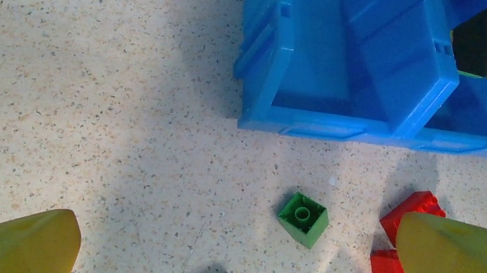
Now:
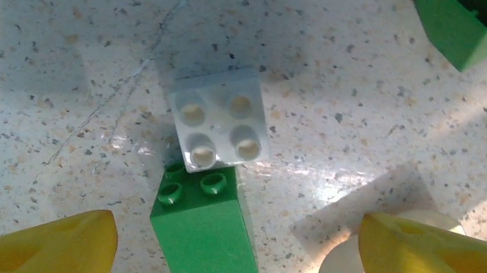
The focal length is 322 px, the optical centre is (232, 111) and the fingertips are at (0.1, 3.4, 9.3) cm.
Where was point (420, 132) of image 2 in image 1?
out of view
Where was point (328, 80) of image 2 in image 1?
[261, 269]
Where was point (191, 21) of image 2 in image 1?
[196, 258]
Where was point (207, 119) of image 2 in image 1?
out of view
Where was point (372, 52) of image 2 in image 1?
[274, 250]
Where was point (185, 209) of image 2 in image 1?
out of view
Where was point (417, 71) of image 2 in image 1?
[295, 253]
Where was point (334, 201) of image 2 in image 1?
out of view
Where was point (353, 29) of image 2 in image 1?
[263, 243]
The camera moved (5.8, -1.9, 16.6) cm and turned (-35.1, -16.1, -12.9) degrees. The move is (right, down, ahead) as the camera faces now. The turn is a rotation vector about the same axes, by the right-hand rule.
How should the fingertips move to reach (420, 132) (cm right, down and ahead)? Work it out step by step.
In image 1: out of view, so can't triangulate
Depth ~ 13.7 cm
Right of the camera = (x - centre x) * depth / focal length = (420 - 232) * 13.7 / 322 = 8.0 cm
Down from the camera = (y - centre y) * depth / focal length = (132 - 111) * 13.7 / 322 = 0.9 cm
Offset = (right, down, depth) - fingertips = (8.0, 0.9, 13.7) - (0.1, 3.4, 9.3) = (7.9, -2.5, 4.4) cm
Is that point where the fingertips would close? no
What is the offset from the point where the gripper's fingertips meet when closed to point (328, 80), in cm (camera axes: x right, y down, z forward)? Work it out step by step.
In image 1: (261, 269)
Lens distortion: small, but the shift is too small to rely on once the turn is undone
Depth ~ 12.8 cm
Right of the camera = (x - centre x) * depth / focal length = (328 - 232) * 12.8 / 322 = 3.8 cm
Down from the camera = (y - centre y) * depth / focal length = (80 - 111) * 12.8 / 322 = -1.2 cm
Offset = (right, down, depth) - fingertips = (3.8, -1.2, 12.8) - (0.1, 3.4, 9.3) = (3.7, -4.6, 3.5) cm
Is that point where the fingertips would close? no
